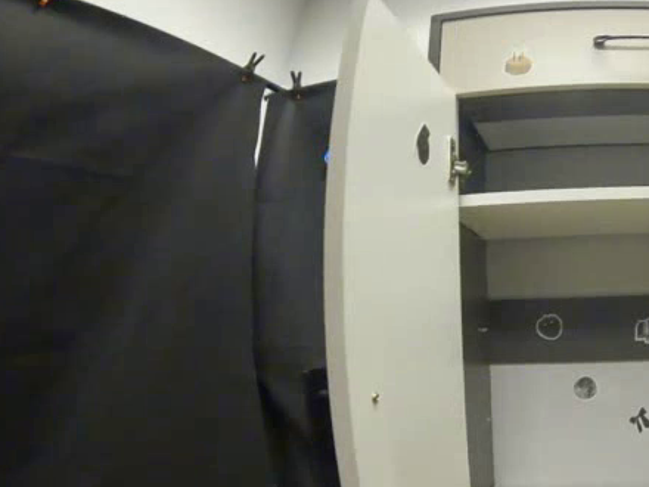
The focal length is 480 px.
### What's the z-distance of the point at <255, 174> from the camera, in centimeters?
112.6cm.

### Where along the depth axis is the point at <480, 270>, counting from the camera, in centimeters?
I'd say 64.7cm.

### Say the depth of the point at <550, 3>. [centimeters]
Close to 46.2cm.

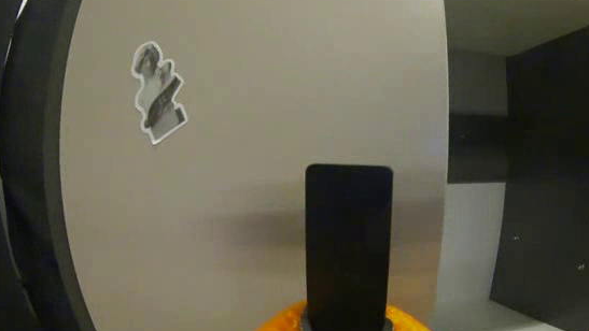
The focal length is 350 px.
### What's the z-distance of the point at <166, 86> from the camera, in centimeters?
18.5cm.

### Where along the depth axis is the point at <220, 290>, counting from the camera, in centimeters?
I'd say 19.6cm.

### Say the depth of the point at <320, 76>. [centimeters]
Close to 18.3cm.

